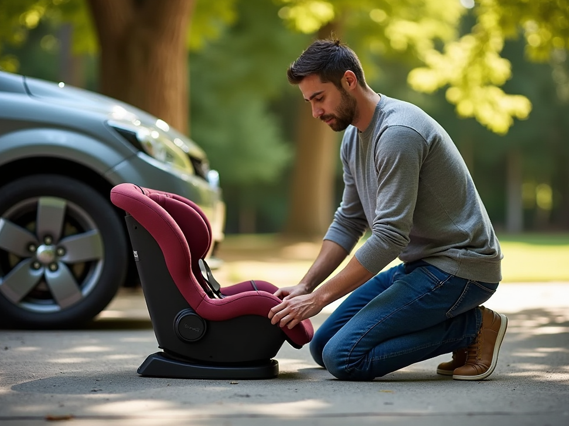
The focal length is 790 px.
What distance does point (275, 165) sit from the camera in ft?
104

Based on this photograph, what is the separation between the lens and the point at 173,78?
9.23 metres

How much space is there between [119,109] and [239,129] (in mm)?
24796

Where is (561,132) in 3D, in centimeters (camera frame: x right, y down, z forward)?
(1239, -360, 3512)

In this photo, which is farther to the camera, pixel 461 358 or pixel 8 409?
pixel 461 358

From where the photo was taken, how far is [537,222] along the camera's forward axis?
40.6 m

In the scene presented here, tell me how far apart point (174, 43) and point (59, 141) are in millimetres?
4278

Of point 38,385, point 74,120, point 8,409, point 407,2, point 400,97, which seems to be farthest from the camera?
point 400,97

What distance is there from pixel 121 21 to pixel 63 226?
14.2ft

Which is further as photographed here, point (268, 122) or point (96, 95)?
point (268, 122)

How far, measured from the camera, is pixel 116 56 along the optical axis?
901 cm

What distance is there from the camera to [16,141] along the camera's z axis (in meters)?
5.15

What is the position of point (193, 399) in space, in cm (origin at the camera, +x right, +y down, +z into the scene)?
(-36, 73, 308)

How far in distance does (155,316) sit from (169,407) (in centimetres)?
79

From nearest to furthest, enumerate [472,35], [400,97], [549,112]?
[472,35]
[400,97]
[549,112]

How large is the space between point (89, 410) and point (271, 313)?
990mm

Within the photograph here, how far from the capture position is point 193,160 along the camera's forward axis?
5.98 m

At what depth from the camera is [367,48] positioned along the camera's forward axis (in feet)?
71.0

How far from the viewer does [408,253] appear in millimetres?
3847

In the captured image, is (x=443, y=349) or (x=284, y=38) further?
(x=284, y=38)

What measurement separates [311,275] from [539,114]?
3263 cm

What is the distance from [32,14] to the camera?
1325 centimetres

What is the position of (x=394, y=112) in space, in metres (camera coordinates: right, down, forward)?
(0.52, -0.48, 3.74)
